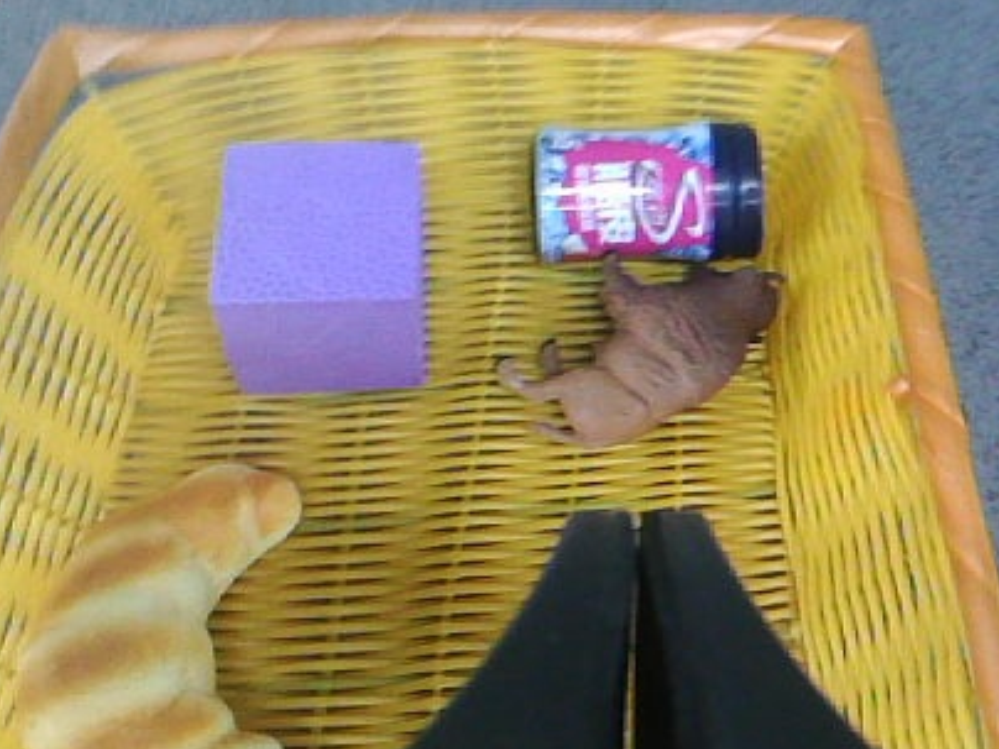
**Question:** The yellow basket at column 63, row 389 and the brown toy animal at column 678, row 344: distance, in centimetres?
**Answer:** 19 centimetres

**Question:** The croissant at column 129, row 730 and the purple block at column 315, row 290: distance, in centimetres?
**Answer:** 13 centimetres

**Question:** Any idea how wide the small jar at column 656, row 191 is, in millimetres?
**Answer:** 44 millimetres

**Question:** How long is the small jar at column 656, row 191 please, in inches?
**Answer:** 3 inches

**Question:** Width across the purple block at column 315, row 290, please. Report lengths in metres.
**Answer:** 0.06 metres

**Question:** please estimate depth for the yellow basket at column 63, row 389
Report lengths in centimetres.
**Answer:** 38 centimetres

